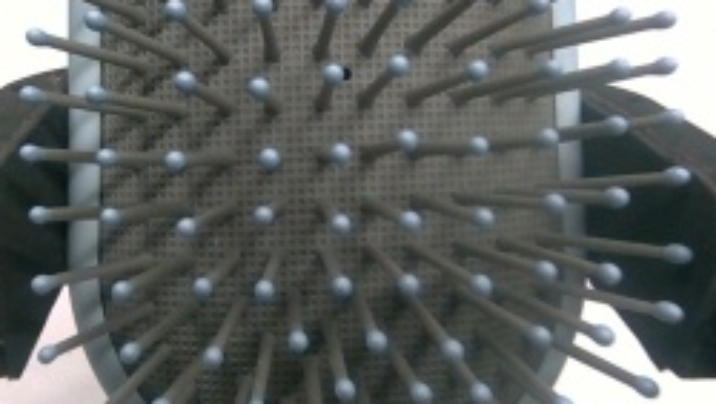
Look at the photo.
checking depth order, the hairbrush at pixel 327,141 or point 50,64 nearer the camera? Going with the hairbrush at pixel 327,141.
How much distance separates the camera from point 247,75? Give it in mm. The camera is 90 mm from point 247,75.
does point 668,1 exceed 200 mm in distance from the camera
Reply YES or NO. YES.
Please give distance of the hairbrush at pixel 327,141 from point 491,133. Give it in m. Around 0.025 m, point to point.
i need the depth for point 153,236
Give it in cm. The camera is 8.9 cm from point 153,236.
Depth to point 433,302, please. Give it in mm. About 98 mm from the camera.
